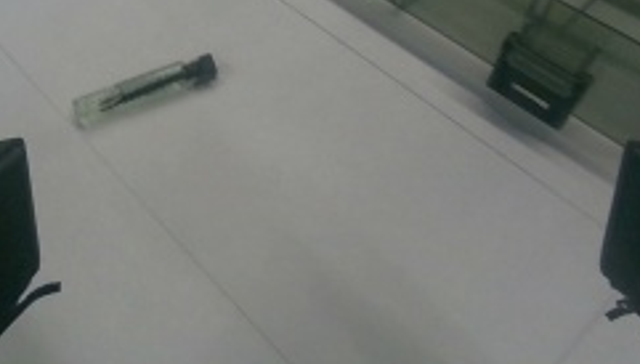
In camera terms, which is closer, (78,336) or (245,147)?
(78,336)

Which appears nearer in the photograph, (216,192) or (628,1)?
(216,192)

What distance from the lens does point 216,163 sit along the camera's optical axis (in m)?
0.192

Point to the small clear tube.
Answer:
(144, 89)

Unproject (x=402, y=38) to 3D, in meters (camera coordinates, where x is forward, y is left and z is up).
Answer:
(0.214, -0.030, 0.053)

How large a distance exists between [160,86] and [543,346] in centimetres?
14.5

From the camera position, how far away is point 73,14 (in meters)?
0.223

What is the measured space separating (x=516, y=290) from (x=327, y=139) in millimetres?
73

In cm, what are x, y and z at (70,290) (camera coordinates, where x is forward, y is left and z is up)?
(17.3, 7.6, -3.3)

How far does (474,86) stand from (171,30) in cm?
11.5

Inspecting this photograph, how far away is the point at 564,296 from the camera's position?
0.172 meters

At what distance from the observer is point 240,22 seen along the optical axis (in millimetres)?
219

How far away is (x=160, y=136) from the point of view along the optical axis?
196 mm

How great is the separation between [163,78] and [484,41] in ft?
0.366

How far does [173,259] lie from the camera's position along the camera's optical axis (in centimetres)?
17.7

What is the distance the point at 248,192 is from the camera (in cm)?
18.7

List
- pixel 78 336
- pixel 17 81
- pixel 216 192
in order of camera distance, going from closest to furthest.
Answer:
1. pixel 78 336
2. pixel 216 192
3. pixel 17 81

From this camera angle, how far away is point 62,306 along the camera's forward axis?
0.171 m
